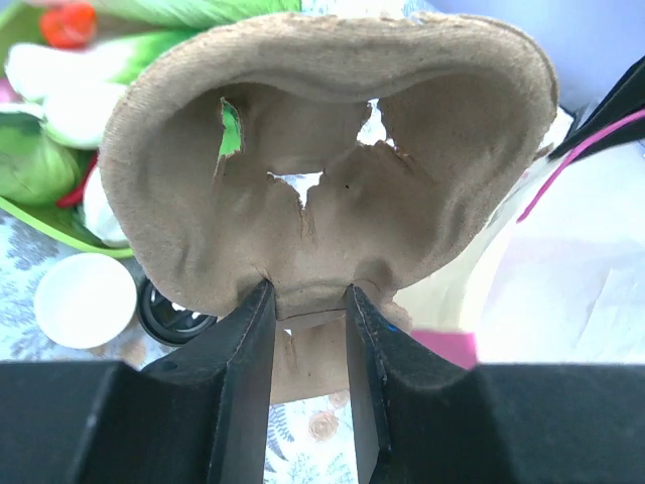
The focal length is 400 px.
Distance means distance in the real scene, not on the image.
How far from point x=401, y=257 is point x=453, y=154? 4.5 centimetres
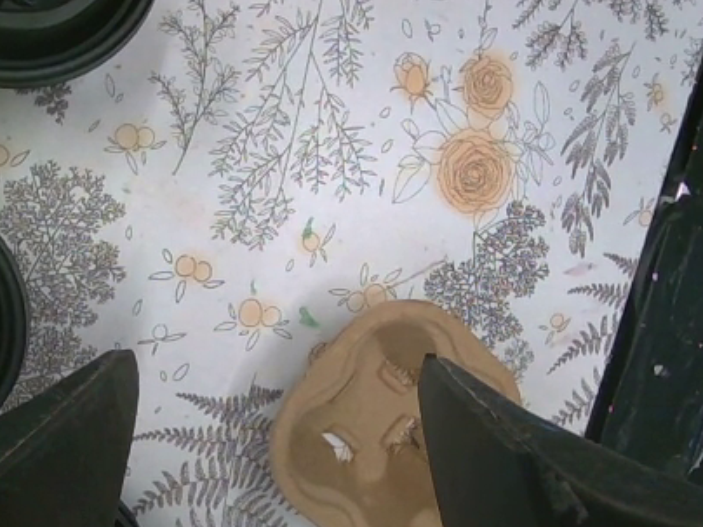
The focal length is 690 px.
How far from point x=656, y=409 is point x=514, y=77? 20.2 centimetres
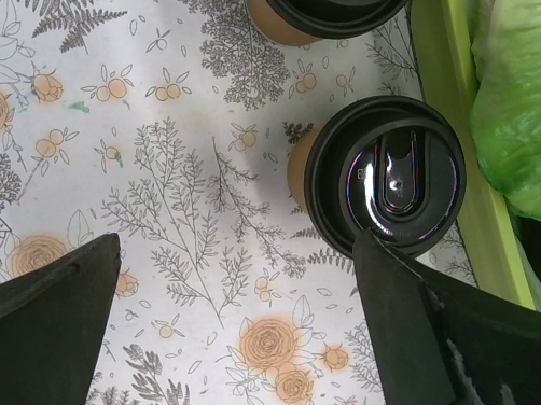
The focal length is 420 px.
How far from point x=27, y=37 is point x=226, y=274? 20.6 centimetres
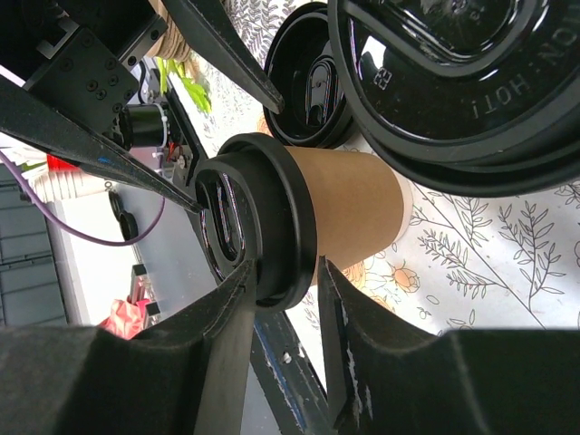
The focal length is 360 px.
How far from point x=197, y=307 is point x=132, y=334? 102.6 centimetres
